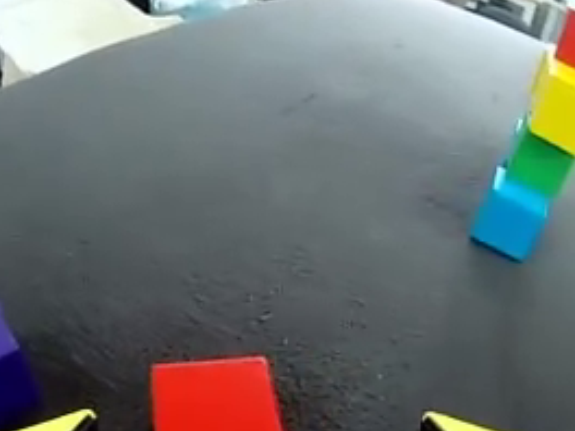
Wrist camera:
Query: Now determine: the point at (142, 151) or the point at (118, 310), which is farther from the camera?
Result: The point at (142, 151) lies farther out.
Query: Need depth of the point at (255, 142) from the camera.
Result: Somewhere near 26 centimeters.
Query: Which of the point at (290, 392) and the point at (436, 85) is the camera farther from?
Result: It's the point at (436, 85).
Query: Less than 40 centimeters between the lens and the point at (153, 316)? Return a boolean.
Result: true
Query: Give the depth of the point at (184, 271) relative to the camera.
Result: That's 18 centimeters.
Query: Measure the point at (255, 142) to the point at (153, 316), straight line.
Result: Roughly 13 centimeters.
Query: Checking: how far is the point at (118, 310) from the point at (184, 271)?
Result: Approximately 3 centimeters.
